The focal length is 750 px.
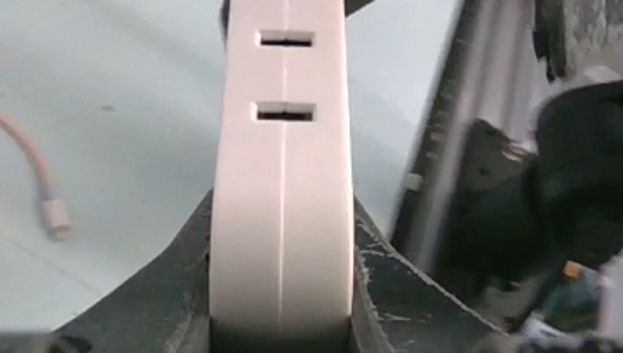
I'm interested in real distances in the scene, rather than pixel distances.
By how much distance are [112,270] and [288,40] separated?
0.293 metres

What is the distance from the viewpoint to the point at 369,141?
0.510 m

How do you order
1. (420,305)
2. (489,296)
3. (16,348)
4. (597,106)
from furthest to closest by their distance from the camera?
(489,296)
(597,106)
(420,305)
(16,348)

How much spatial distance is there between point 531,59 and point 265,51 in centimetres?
60.0

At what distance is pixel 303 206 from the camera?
0.089 metres

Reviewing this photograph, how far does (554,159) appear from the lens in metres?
0.421

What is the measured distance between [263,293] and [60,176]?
312 millimetres

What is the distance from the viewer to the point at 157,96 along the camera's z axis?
43.2 cm

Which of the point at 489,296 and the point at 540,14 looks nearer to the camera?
the point at 540,14

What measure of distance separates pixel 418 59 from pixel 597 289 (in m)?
0.213

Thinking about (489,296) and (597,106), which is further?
(489,296)

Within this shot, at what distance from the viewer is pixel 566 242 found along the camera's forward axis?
43.2 centimetres

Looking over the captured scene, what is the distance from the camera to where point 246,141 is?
0.092 meters

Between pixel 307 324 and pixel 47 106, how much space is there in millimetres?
342

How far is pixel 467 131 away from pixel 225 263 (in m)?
0.490

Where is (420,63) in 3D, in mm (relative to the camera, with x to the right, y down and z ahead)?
(84, -88, 577)

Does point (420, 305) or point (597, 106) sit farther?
point (597, 106)

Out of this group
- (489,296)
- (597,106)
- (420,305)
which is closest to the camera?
(420,305)

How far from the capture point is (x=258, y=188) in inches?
3.51

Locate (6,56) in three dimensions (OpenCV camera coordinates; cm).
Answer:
(-16.3, -6.4, 39.1)

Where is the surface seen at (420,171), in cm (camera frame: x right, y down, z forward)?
(7.4, -0.5, 51.8)

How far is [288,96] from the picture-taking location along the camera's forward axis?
0.095 m

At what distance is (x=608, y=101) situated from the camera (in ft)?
1.361
